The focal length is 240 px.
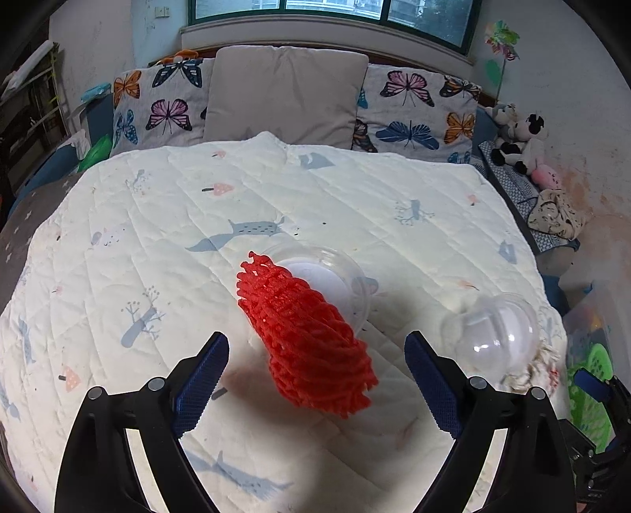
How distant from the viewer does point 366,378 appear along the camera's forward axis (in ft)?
0.39

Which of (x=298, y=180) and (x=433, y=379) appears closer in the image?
(x=433, y=379)

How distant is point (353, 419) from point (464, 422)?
106mm

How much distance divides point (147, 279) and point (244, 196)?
13.6cm

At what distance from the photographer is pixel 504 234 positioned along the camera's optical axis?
0.27m

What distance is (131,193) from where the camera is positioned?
25.0 centimetres

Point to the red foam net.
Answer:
(306, 339)

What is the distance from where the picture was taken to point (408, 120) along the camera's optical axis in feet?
2.48

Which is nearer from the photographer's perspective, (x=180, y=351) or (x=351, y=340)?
(x=351, y=340)

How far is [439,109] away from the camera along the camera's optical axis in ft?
2.35

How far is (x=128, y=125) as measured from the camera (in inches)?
26.08

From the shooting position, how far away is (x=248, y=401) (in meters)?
0.14

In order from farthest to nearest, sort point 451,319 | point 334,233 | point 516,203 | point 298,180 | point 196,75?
1. point 516,203
2. point 196,75
3. point 298,180
4. point 334,233
5. point 451,319

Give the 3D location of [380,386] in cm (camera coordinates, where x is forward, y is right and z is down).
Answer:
(15.7, 4.8, 8.6)

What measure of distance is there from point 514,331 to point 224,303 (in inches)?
8.89

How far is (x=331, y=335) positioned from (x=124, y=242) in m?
0.24

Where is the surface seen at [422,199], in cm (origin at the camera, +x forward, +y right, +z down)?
(28.8, 14.1, -9.1)

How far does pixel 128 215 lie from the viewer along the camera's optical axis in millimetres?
228
